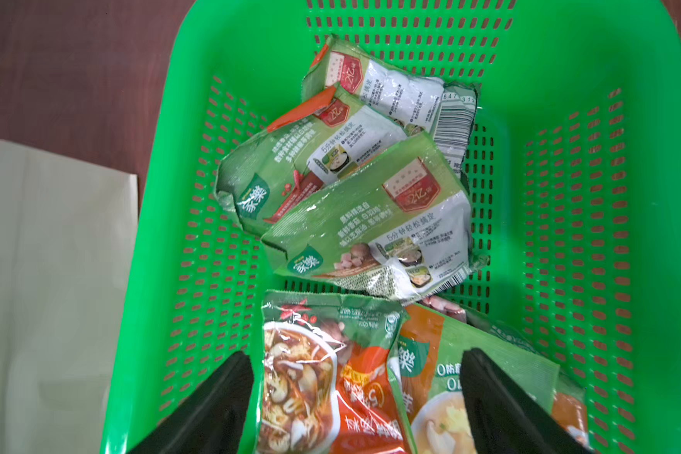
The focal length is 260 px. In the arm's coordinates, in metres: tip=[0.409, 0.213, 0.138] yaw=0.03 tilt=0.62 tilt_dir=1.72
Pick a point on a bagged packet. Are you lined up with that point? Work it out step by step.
Bagged packet: at (431, 105)
Going straight down, the gripper lands at: (370, 316)
Error right in the image ~ 0.046 m
Error up in the image ~ 0.146 m
Image right, in the arm's axes = (cos(yaw), sin(yaw)) = (cos(0.03), sin(0.03)) = (1.000, 0.030)
Image up, in the arm's axes = (-sin(yaw), cos(yaw)) = (-0.030, 1.000)
Move = error right * image right + error up * image up = 0.046 * (1.000, 0.030) + 0.146 * (-0.030, 1.000) = (0.042, 0.147) m
Goal = tip + move = (0.409, 0.213) + (0.042, 0.147) = (0.451, 0.360) m
Length of the move = sqrt(0.042**2 + 0.147**2) = 0.153 m
Lined up (within 0.02 m)? 0.153 >= 0.02, so no
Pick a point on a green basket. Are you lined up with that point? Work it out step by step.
Green basket: at (580, 169)
Going straight down, the gripper lands at: (370, 316)
Error right in the image ~ 0.128 m
Error up in the image ~ 0.088 m
Image right, in the arm's axes = (cos(yaw), sin(yaw)) = (cos(0.03), sin(0.03)) = (1.000, 0.030)
Image up, in the arm's axes = (-sin(yaw), cos(yaw)) = (-0.030, 1.000)
Move = error right * image right + error up * image up = 0.128 * (1.000, 0.030) + 0.088 * (-0.030, 1.000) = (0.125, 0.092) m
Goal = tip + move = (0.409, 0.213) + (0.125, 0.092) = (0.534, 0.305) m
Length of the move = sqrt(0.125**2 + 0.092**2) = 0.155 m
Lined up (within 0.02 m)? 0.155 >= 0.02, so no
